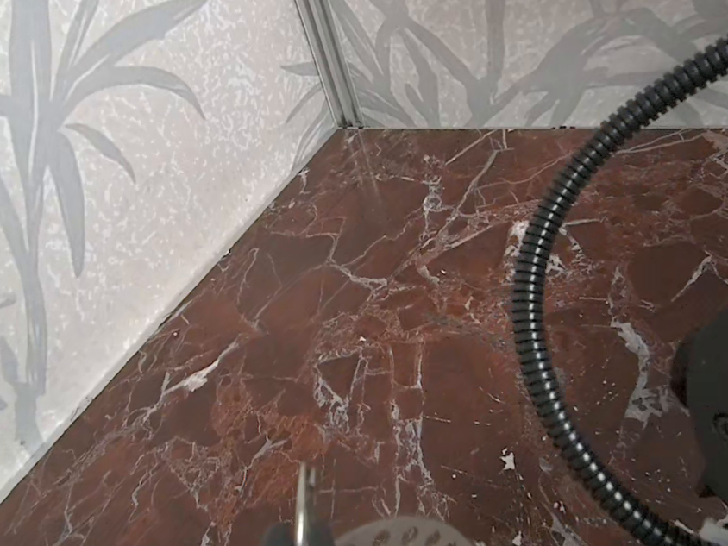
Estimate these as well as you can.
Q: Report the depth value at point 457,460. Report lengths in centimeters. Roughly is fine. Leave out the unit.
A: 43
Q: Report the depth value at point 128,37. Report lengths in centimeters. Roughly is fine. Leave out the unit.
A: 60
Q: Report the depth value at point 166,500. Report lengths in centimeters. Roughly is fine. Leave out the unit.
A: 46
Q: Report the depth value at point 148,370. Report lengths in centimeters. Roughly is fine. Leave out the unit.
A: 58
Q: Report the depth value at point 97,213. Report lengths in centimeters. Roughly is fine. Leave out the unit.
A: 60
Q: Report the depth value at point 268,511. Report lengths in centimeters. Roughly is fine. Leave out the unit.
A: 44
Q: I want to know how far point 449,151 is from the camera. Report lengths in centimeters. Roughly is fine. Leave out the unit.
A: 72
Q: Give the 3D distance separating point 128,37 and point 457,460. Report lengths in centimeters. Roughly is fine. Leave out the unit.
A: 51
